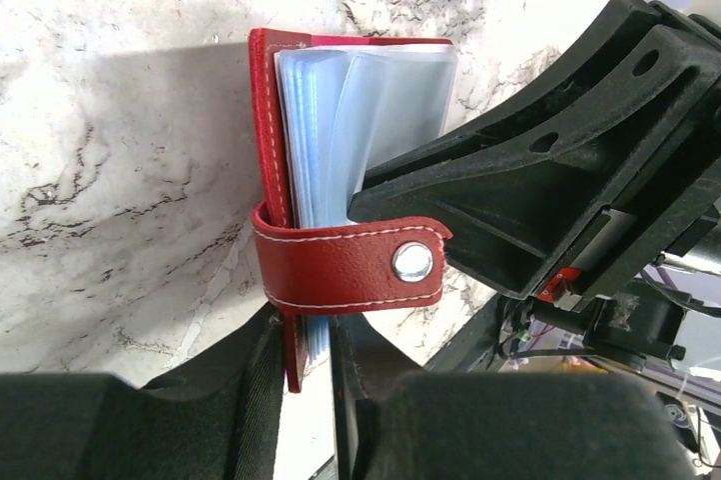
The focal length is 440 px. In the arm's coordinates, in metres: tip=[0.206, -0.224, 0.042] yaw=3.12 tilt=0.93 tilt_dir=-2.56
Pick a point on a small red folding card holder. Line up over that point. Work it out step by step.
Small red folding card holder: at (327, 270)
Spot straight below the gripper: (247, 270)
Offset right in the image ≈ -0.026 m, after correcting for the viewing angle (in raw pixels, the point is right of the landing spot)
Offset up in the image ≈ 0.030 m
Image right, in the arm's axes = (cos(yaw), sin(yaw)) = (cos(3.12), sin(3.12)) = (-1.000, 0.022)
Image up, in the arm's axes = (-sin(yaw), cos(yaw)) = (-0.022, -1.000)
Move = offset right · image right + offset up · image up = -0.026 · (-1.000, 0.022) + 0.030 · (-0.022, -1.000) = (0.025, -0.031) m
New position = tip + move = (0.206, -0.224) + (0.025, -0.031) = (0.231, -0.255) m
Length of the move = √(0.025² + (-0.031)²) = 0.040 m
Lined up before the move (within 0.02 m)? 0.040 ≥ 0.02, so no
